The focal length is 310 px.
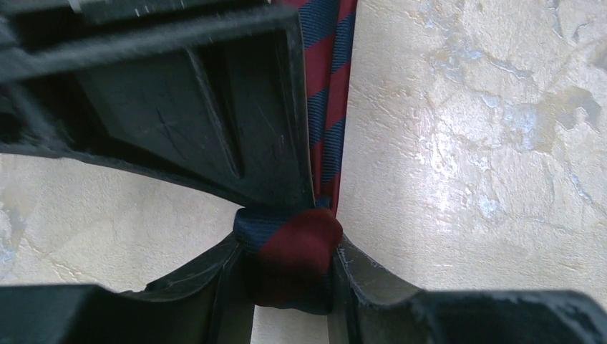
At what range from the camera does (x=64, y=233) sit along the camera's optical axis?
0.538 feet

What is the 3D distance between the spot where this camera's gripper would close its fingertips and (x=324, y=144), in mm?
42

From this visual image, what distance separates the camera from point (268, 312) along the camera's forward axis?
5.97 inches

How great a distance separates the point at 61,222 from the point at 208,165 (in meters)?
0.13

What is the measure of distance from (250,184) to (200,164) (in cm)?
1.8

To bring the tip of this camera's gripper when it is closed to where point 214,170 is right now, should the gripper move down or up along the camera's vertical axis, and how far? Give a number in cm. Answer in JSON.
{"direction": "up", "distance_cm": 2.5}

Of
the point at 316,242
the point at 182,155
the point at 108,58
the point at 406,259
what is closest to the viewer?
the point at 108,58

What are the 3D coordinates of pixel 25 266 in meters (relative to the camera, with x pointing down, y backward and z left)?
(0.050, -0.164, 0.151)

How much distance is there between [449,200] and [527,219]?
0.04m

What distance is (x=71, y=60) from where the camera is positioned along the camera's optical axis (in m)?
0.06

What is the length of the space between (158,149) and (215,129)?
18 millimetres

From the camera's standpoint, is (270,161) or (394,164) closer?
(270,161)

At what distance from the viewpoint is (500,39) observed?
15.8 centimetres

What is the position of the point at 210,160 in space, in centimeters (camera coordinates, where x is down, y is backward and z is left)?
(-0.4, -9.3, 2.9)

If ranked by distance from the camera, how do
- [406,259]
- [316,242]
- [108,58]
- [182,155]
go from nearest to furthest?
1. [108,58]
2. [182,155]
3. [316,242]
4. [406,259]

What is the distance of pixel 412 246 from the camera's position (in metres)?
0.15

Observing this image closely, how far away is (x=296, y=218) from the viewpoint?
0.11 meters

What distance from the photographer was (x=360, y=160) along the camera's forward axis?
0.514 feet

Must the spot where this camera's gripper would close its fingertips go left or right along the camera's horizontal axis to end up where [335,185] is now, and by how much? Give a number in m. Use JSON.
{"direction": "right", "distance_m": 0.021}

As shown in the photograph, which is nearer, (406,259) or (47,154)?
(47,154)

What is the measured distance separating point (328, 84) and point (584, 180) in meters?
0.13

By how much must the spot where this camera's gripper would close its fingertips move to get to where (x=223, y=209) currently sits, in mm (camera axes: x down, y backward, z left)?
(-6, -11, 36)

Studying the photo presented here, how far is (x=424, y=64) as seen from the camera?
6.29 inches

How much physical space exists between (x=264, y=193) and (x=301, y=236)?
21 mm

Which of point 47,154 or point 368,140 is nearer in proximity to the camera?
point 47,154

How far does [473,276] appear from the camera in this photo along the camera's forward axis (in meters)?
0.15

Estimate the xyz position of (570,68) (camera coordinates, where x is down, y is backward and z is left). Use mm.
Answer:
(-53, -154, -132)
